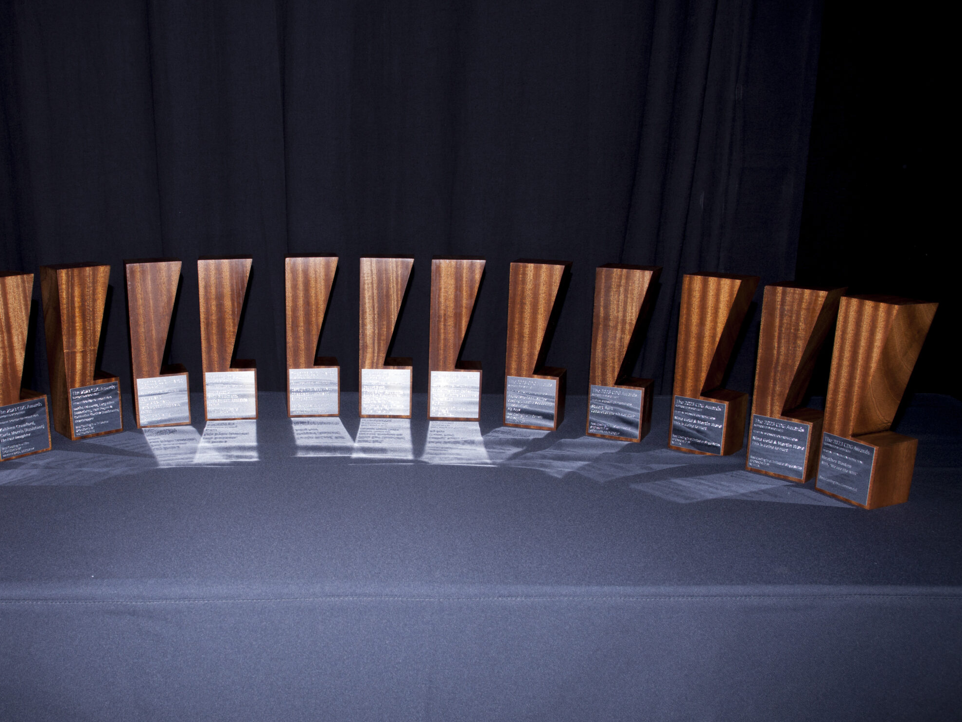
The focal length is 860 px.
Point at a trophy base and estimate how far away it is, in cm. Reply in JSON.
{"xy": [867, 468], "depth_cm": 88.7}
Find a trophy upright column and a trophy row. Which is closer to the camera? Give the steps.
Trophy upright column: at (870, 398), depth: about 89.3 cm
Trophy row: at (4, 421), depth: about 101.0 cm
Compare the depths: 89.3 < 101.0
Closer to the camera: trophy upright column
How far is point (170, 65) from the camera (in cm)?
121.6
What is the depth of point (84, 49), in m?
1.229
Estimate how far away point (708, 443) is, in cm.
103.4
